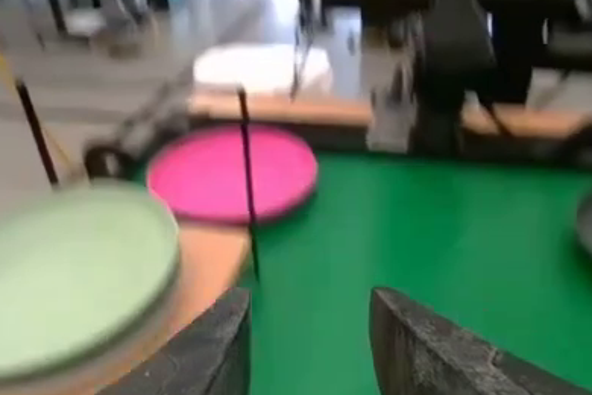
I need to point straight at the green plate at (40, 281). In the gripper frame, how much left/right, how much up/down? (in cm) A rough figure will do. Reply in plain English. It's 18 cm left and 11 cm down.
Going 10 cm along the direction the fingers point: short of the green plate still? yes
